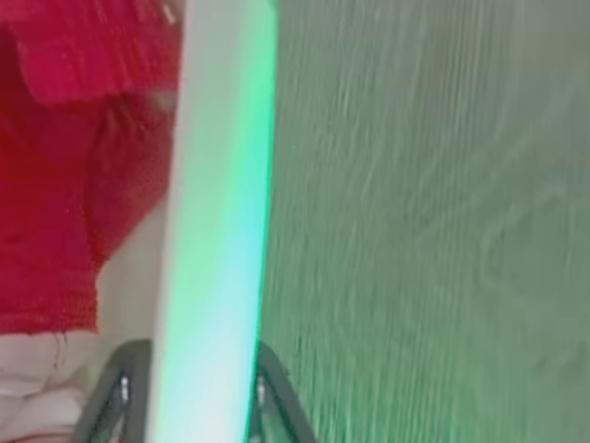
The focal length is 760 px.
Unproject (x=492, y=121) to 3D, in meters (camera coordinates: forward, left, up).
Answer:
(0.268, -0.065, 0.033)

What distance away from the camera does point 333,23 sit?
0.27 metres

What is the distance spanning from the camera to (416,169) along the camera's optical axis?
10.50 inches

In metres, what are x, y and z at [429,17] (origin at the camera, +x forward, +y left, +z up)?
(0.274, -0.046, 0.071)

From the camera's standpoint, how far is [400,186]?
0.27 metres

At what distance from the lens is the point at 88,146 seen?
0.18m

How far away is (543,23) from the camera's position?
27.3 centimetres

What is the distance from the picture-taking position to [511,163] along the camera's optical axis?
0.873 ft

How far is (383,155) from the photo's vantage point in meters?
0.27

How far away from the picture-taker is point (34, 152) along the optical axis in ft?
0.59

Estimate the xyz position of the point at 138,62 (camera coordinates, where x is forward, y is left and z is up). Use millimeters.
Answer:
(171, 36, 37)

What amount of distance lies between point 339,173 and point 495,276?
0.202ft

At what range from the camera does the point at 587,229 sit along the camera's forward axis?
10.33 inches
